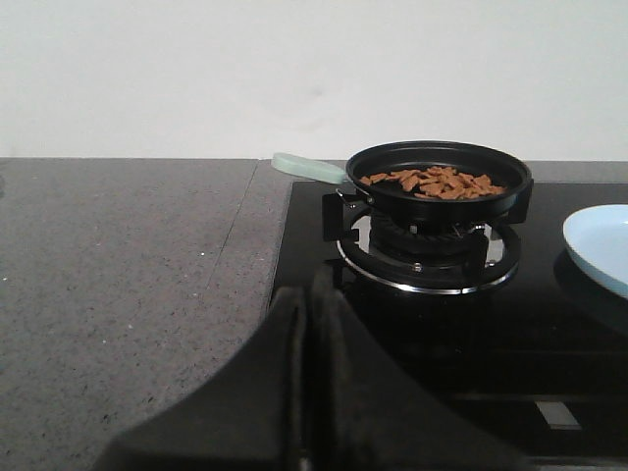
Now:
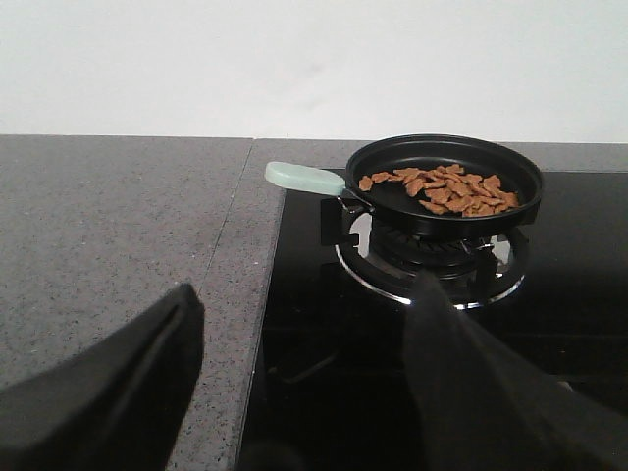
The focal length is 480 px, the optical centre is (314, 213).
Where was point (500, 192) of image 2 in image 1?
[490, 186]
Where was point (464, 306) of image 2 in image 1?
[459, 291]
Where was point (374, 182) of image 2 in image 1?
[372, 181]
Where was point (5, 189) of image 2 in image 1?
[23, 202]
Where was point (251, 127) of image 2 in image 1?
[256, 148]
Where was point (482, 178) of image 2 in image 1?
[473, 177]
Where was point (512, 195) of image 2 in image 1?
[501, 188]
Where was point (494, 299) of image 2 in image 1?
[487, 285]
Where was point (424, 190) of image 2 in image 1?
[419, 186]
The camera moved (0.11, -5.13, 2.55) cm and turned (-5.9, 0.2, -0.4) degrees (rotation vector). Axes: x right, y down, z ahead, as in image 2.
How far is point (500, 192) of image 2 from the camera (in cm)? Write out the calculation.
In image 1: (490, 186)
Lens distortion: small
Without the rotation = (490, 186) rotated by (5.9, -0.2, 0.4) degrees = (490, 137)
Shift in y = 137 - 192 = -55 px
Pixels from centre = 137 - 213 = -76 px
Depth = (focal length × move down - pixels from centre × move ahead) / shift = (480 × (-5.13) - (-76) × 2.55) / (-55) = (-2462.4 - (-193.8)) / (-55) = -2268.6 / (-55) = 41.2 cm
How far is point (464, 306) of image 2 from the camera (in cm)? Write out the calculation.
In image 1: (459, 291)
Lens distortion: small
Without the rotation = (459, 291) rotated by (5.9, -0.2, 0.4) degrees = (455, 242)
Shift in y = 242 - 306 = -64 px
Pixels from centre = 242 - 213 = 29 px
Depth = (focal length × move down - pixels from centre × move ahead) / shift = (480 × (-5.13) - 29 × 2.55) / (-64) = (-2462.4 - 73.95) / (-64) = -2536.35 / (-64) = 39.6 cm
